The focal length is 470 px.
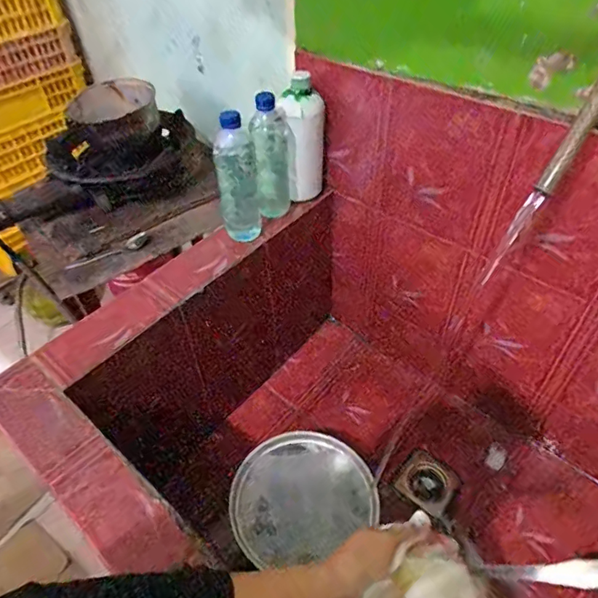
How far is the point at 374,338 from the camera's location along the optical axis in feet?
3.499

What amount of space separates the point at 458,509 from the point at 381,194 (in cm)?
66.1

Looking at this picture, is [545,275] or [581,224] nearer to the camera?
[581,224]

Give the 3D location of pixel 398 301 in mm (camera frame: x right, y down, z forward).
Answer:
(214, 5, 1013)

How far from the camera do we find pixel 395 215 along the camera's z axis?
0.919 metres

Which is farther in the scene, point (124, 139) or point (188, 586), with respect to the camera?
point (124, 139)

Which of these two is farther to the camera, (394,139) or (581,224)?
(394,139)

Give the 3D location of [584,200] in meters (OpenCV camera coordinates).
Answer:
(0.389, -0.135, 0.643)

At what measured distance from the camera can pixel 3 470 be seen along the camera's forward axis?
1.584 metres

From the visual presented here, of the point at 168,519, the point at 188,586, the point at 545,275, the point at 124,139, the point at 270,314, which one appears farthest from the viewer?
the point at 124,139

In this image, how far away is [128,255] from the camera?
1.023 metres

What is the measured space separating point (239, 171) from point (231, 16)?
636 mm

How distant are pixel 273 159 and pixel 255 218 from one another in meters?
0.118

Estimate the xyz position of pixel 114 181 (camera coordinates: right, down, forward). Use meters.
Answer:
(-0.448, -0.287, 1.140)

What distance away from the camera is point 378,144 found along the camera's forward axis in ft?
2.777

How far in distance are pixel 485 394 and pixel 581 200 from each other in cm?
46.2

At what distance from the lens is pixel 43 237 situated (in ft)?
3.750

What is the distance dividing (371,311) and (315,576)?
0.698m

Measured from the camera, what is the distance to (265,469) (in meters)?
0.855

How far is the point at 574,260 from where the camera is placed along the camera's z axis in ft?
2.321

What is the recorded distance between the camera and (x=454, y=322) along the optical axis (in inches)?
37.82

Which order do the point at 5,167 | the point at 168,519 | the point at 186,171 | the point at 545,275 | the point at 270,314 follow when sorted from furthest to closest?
the point at 5,167 → the point at 186,171 → the point at 270,314 → the point at 545,275 → the point at 168,519

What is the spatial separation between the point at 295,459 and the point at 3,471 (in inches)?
48.87
